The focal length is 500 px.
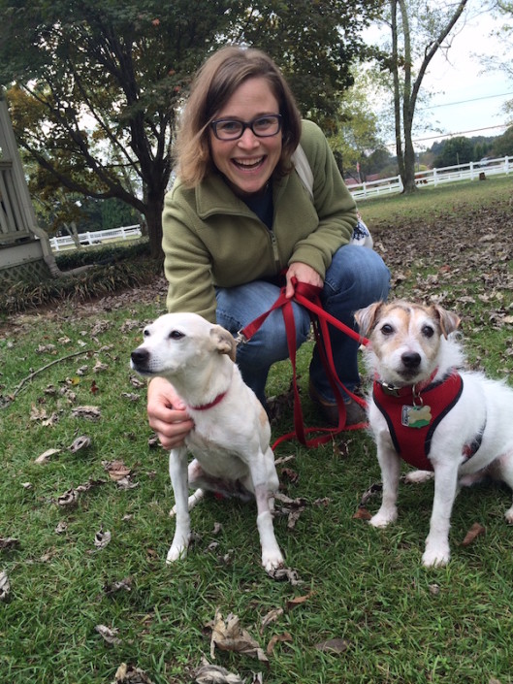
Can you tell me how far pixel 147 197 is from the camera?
12.8 m

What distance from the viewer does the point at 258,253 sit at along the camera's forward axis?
3.17m

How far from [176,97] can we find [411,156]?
25.2 m

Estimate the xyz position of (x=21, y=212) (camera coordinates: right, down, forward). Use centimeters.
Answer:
(-510, -280, 1088)

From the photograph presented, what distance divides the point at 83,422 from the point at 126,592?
1.91m

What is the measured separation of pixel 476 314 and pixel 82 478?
411cm

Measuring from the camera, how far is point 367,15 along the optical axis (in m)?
10.8

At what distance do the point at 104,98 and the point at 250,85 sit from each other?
11217mm

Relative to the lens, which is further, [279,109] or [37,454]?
[37,454]

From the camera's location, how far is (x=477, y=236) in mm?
10297

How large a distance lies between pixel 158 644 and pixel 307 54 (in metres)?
11.2

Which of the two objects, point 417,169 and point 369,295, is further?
point 417,169

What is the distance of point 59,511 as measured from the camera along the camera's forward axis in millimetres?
2951

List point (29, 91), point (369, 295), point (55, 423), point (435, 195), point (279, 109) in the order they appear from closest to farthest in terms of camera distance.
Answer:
1. point (279, 109)
2. point (369, 295)
3. point (55, 423)
4. point (29, 91)
5. point (435, 195)

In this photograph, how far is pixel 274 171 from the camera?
10.2ft

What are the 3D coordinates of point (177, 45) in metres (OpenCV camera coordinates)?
(-1.58, -5.96, 10.05)

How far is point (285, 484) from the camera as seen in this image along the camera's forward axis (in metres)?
3.04

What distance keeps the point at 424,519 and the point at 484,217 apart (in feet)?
39.6

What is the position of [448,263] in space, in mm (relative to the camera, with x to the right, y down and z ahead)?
(3072, -1257, 8000)

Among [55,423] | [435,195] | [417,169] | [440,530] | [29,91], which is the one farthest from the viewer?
[417,169]

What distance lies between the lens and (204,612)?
7.14ft

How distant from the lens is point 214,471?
264 centimetres

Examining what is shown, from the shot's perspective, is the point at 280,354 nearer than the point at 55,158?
Yes
